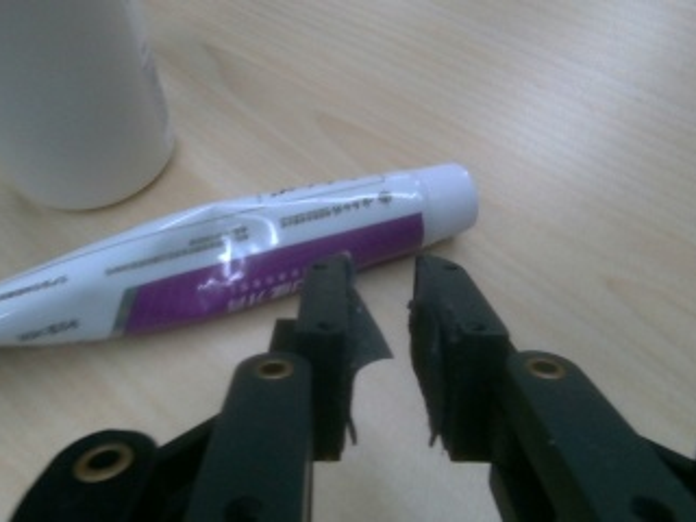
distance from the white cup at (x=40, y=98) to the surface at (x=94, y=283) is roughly 6 cm
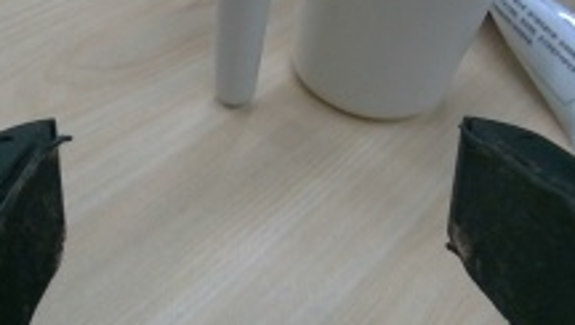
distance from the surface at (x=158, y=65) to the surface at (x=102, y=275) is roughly 11 cm
